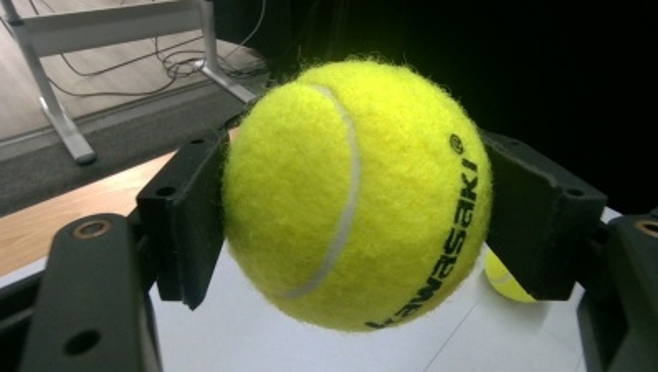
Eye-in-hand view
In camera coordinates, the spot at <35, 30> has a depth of 129 centimeters.
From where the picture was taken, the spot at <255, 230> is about 7 centimeters away.
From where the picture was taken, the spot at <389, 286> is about 6 centimeters away.
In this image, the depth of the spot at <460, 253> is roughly 7 centimeters.
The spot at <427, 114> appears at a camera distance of 6 centimeters.
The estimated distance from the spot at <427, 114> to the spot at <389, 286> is 3 centimeters.
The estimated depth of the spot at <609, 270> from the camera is 7 centimeters.
